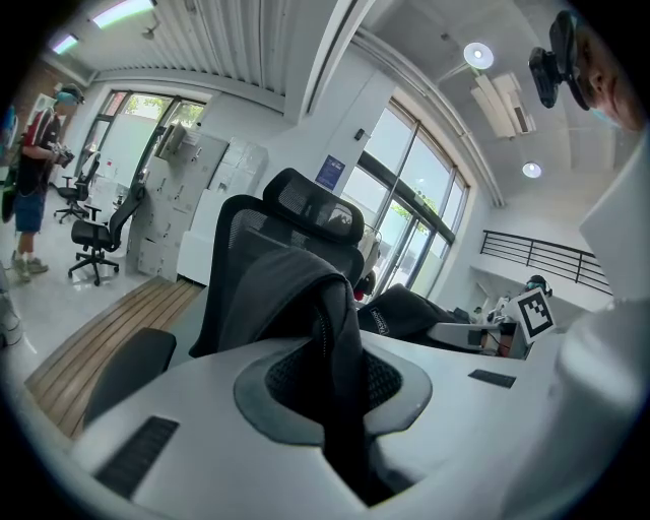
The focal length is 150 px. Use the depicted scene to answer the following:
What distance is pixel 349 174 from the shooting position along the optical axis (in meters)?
2.127

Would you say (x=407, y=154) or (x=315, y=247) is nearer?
(x=315, y=247)

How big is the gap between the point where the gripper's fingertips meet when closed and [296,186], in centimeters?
45.5

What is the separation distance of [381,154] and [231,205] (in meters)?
2.985

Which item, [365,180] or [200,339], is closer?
[200,339]

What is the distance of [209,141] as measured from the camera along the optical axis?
3.851 ft

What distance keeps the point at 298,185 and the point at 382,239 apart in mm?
2688

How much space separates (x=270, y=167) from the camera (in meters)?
1.776

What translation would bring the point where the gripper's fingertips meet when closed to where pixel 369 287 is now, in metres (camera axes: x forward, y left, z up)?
(2.341, -0.704, -0.484)

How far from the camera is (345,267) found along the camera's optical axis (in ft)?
1.907

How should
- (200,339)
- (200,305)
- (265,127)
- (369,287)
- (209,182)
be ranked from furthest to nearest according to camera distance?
(369,287) → (265,127) → (209,182) → (200,305) → (200,339)

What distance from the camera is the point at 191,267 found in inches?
53.61

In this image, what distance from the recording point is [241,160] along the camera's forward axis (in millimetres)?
1389

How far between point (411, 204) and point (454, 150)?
2066 mm

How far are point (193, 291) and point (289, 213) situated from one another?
165.8 cm

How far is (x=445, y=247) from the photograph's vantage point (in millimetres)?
3571

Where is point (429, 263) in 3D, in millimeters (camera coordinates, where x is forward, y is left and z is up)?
(3424, -2585, -203)

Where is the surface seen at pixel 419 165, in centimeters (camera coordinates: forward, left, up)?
(274.7, -204.5, 197.8)

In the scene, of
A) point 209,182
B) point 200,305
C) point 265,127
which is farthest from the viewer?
point 265,127

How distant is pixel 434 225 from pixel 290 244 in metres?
3.865

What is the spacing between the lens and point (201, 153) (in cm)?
117.6

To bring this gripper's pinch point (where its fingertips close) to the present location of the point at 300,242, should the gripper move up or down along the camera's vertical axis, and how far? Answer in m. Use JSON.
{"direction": "up", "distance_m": 0.097}

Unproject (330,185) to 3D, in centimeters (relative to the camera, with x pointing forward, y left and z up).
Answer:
(207.7, -6.3, 100.6)

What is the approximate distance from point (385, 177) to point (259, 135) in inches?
85.82

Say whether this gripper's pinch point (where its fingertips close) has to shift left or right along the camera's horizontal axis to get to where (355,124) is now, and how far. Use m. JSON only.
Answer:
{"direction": "right", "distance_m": 0.463}

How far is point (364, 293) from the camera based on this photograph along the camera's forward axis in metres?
2.480

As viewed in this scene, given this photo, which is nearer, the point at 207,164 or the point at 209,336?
the point at 209,336
